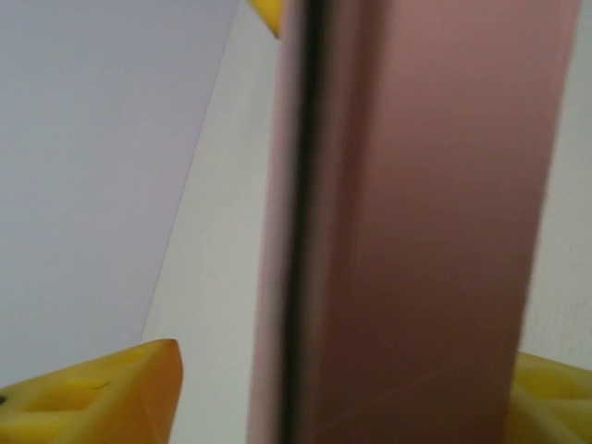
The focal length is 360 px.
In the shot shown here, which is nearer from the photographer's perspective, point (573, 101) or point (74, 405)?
point (74, 405)

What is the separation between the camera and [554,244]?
18.1 centimetres

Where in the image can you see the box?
[416,231]

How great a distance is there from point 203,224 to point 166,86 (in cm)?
22.1

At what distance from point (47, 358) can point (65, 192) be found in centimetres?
22.8

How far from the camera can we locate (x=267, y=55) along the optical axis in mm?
472

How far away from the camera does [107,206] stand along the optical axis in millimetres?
500

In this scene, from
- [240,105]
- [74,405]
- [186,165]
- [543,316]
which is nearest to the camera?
[74,405]

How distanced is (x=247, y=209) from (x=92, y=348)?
1.072 feet

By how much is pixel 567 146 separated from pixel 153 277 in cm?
52.5

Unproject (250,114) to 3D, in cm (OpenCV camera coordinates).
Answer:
(-5.6, -13.8, 46.4)

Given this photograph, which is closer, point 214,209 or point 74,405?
point 74,405

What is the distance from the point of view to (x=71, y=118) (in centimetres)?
46.2

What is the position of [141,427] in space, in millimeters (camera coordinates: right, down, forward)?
(-31, 42, 74)

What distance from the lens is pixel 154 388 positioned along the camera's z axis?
8.0 cm

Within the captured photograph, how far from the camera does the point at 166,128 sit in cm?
53.9

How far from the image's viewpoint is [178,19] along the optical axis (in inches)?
20.92

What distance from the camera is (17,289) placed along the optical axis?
457 millimetres
